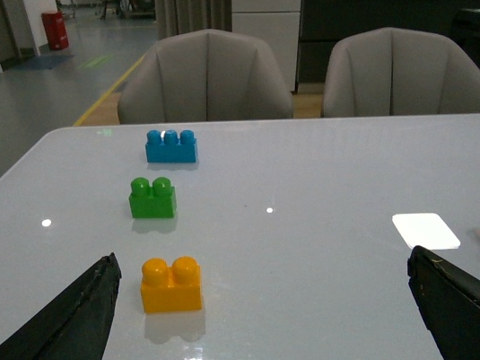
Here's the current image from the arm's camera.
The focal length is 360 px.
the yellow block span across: 6 cm.
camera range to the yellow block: 37 cm.
